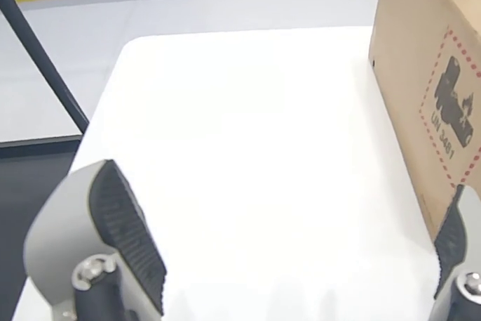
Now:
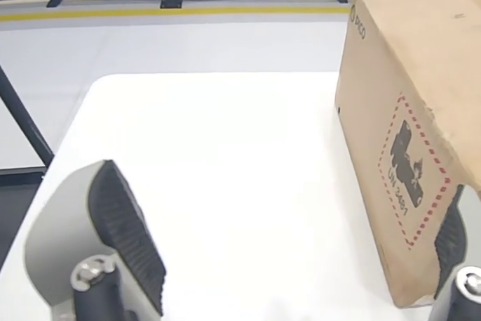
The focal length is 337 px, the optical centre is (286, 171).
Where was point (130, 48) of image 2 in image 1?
[155, 22]
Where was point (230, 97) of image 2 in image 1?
[260, 54]
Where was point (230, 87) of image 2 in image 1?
[259, 44]
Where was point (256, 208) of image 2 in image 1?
[291, 161]
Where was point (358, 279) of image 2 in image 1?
[398, 229]
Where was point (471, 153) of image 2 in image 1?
out of view
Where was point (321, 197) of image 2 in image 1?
[357, 150]
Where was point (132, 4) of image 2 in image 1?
out of view
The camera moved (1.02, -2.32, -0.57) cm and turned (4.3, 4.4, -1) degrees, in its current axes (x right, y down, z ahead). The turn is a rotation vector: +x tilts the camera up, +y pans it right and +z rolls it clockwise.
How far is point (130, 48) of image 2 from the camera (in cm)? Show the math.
In image 1: (155, 22)
Lens distortion: small
Corrected for the turn = (155, 22) rotated by (-4.3, -4.4, 1) degrees = (131, 45)
Parallax in y = 45 - 48 = -3 px, too small to triangulate
Estimated depth: about 182.0 cm
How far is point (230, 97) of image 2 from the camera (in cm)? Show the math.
In image 1: (260, 54)
Lens distortion: small
Corrected for the turn = (260, 54) rotated by (-4.3, -4.4, 1) degrees = (236, 80)
Parallax in y = 80 - 97 = -17 px
Pixels from centre = 80 - 171 = -91 px
Depth = (focal length * move down - pixels from centre * move ahead) / parallax = (337 * (-2.32) - (-91) * (-0.57)) / (-17) = (-781.84 - 51.87) / (-17) = -833.71 / (-17) = 49.0 cm
